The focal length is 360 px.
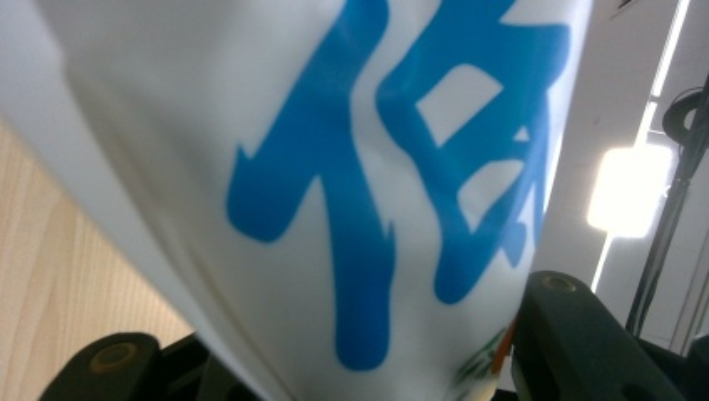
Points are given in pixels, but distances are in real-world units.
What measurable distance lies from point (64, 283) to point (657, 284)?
179.6cm

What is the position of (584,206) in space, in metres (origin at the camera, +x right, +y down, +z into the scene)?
(1.134, 0.023, 1.765)

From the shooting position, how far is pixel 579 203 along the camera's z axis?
1.786 metres

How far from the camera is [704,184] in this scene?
1.267 m

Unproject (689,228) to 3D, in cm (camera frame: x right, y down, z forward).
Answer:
(121.7, 9.6, 130.2)

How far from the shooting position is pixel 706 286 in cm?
135.9

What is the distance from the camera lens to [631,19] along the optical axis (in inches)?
67.54

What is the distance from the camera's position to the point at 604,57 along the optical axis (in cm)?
177.3

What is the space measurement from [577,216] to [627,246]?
33.7 cm

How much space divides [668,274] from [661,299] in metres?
0.109

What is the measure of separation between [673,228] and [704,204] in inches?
4.79

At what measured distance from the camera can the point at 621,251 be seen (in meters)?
1.482

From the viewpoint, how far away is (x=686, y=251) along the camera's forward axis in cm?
132.1

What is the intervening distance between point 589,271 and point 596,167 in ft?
1.637

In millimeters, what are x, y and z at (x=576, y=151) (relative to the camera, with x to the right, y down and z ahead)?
(1130, -255, 1826)

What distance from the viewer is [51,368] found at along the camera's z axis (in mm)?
161

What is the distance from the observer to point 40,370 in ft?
0.513

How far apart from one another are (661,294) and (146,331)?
176.9cm

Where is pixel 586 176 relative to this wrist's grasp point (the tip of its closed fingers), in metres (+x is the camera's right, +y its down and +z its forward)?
(1.138, -0.133, 1.661)
